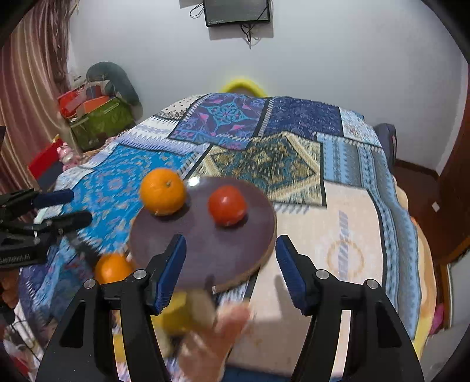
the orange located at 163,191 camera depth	22.6 cm
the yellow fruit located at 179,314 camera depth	12.0 cm
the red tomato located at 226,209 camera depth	21.2 cm
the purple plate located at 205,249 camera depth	21.2 cm
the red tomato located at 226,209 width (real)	4.6 cm
